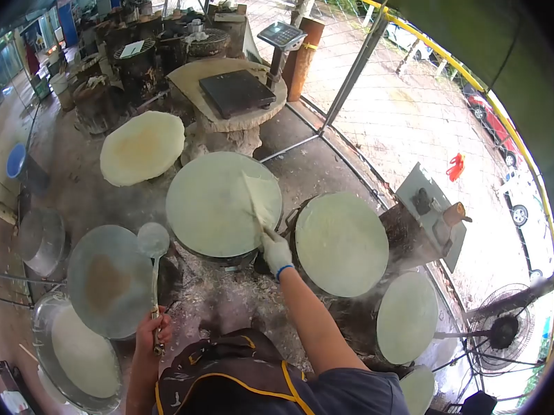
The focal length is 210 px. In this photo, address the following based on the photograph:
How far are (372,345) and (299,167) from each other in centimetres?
151.9

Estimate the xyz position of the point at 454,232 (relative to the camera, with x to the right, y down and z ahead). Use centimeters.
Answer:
(95.0, 12.5, 82.8)

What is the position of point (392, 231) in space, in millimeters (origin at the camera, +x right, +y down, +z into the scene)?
(572, 114, 933)

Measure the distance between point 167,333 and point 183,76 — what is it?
1.424m

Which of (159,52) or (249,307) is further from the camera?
(159,52)

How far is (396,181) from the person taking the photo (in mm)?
2258

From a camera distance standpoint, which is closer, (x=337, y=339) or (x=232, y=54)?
(x=337, y=339)

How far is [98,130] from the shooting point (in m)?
1.401

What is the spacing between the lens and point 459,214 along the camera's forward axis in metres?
0.750

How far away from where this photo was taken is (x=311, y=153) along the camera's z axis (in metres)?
1.974

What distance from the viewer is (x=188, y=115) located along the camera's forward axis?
6.314ft

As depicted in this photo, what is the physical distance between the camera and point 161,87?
1.668 meters

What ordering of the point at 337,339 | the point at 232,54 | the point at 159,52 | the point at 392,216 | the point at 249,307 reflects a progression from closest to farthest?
1. the point at 337,339
2. the point at 392,216
3. the point at 249,307
4. the point at 159,52
5. the point at 232,54

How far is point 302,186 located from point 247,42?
6.226ft

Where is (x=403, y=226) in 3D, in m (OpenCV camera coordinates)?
(0.600, 0.088, 0.874)

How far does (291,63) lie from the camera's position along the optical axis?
2004 mm

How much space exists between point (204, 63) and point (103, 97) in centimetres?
92.7

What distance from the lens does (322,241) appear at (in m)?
0.711

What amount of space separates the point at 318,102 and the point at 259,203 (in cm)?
249.7

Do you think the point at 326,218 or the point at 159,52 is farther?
the point at 159,52

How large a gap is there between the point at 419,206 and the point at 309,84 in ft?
9.455

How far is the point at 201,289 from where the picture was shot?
1.285m

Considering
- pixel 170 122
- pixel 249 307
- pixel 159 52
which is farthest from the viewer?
pixel 159 52
